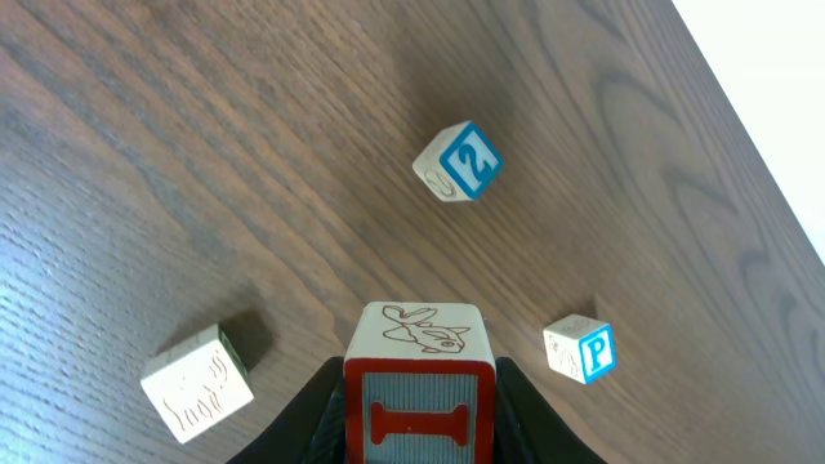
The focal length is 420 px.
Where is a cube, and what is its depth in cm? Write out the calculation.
Location: (459, 163)
Edge pixels: (432, 191), (485, 138)
Span in pixels = √((485 − 432)² + (191 − 138)²) = 75 px
Real span ≈ 4.0 cm
Distance from the camera = focal length × real span / span in pixels = 420 × 4.0 / 75 = 22.4 cm
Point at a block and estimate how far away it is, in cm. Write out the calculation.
Location: (419, 362)
Edge pixels: (346, 382), (494, 382)
Span in pixels = 494 − 346 = 148 px
Real span ≈ 2.8 cm
Distance from the camera = focal length × real span / span in pixels = 420 × 2.8 / 148 = 7.9 cm
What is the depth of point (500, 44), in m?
0.253
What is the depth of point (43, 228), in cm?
16.2
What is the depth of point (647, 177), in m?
0.318
